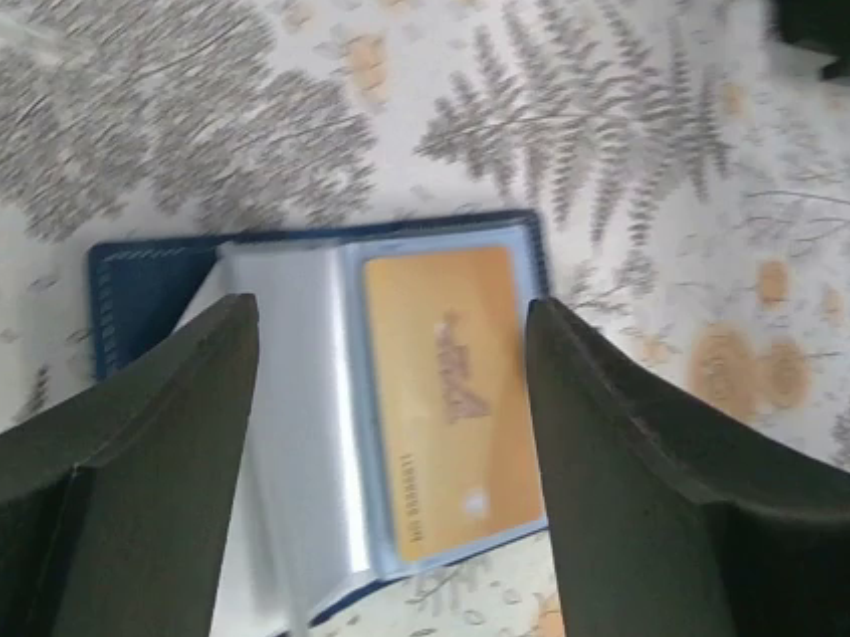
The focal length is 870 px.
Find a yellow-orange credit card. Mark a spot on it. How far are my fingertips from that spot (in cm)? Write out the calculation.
Where the fingertips would meet: at (393, 317), depth ≈ 14.9 cm
Yellow-orange credit card: at (441, 294), depth ≈ 25.9 cm
Ahead = object depth - fingertip depth = 25.9 - 14.9 = 11.0 cm
Right of the fingertips ≈ 1.2 cm
Down from the fingertips ≈ 0.7 cm
Straight-line distance = sqrt(ahead^2 + right^2 + down^2) = sqrt(11.0^2 + 1.2^2 + 0.7^2) = 11.1 cm
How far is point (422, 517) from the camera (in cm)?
24.5
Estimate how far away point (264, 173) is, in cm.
24.7
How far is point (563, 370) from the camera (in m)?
0.119
